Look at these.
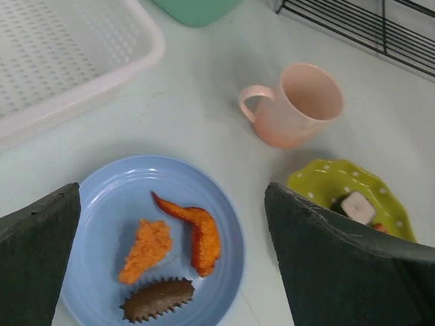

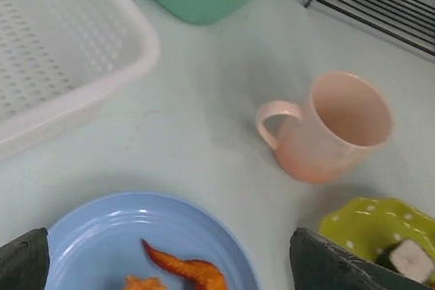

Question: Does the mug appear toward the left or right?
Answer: right

